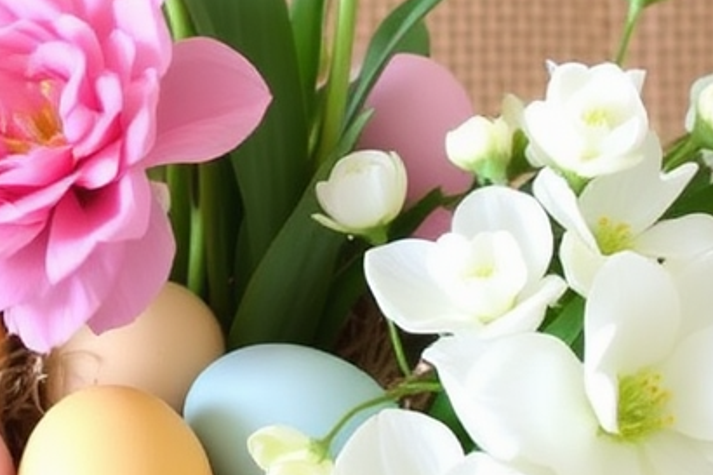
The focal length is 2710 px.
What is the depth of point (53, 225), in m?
0.539
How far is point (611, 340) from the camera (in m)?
0.511
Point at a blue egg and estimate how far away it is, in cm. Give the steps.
Pixel: (272, 399)
Edges: (192, 430), (376, 376)
Apparent size = sqrt((376 - 192)**2 + (430 - 376)**2) = 192 px
True size ~ 4.1 cm
Distance = focal length * true size / apparent size = 2710 * 4.1 / 192 = 57.9 cm
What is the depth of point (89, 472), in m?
0.561
